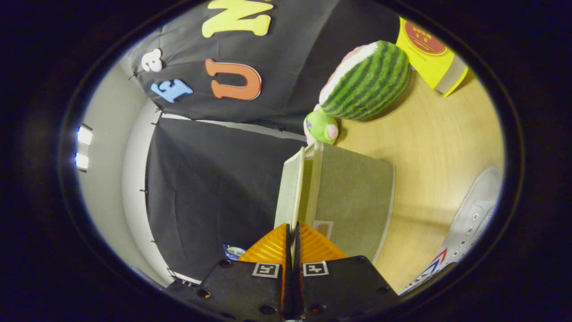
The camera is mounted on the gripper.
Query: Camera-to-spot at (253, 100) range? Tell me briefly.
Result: Estimated at 72.7 cm.
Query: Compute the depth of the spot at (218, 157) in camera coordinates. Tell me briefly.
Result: 94.4 cm or so.
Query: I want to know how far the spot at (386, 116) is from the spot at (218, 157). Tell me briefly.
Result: About 100.8 cm, straight-line.
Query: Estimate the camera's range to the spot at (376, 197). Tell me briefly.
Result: Maybe 19.9 cm.
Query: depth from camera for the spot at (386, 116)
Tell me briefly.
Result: I'd say 26.7 cm.
